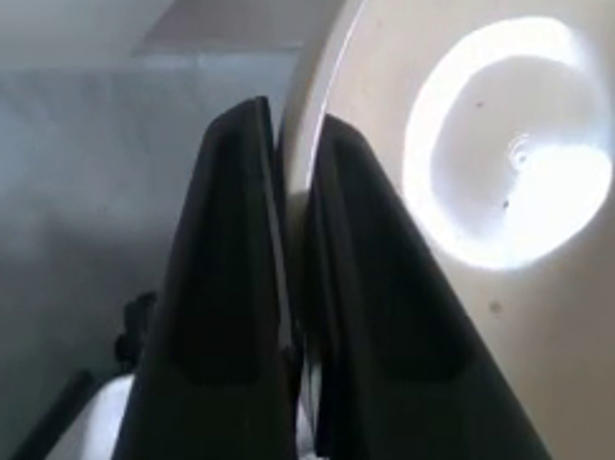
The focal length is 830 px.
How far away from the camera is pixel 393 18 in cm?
14.2

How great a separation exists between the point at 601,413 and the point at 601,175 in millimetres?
49

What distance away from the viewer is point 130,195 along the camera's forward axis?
0.84 metres

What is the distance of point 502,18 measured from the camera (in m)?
0.16

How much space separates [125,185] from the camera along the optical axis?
0.84 metres

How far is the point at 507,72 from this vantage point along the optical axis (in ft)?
0.55

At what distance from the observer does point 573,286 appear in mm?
182

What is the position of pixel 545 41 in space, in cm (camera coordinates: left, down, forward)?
(-4.7, -3.8, 16.8)

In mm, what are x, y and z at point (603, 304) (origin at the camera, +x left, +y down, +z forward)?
(-62, 15, 182)

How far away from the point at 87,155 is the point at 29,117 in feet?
0.23

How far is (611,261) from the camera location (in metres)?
0.18

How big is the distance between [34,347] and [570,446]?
27.23 inches

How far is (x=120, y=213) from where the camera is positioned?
83.3cm

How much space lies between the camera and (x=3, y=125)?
2.558ft

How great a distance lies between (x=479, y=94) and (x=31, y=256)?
691 mm

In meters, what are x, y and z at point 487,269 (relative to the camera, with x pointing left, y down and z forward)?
(-0.037, 0.008, 0.177)
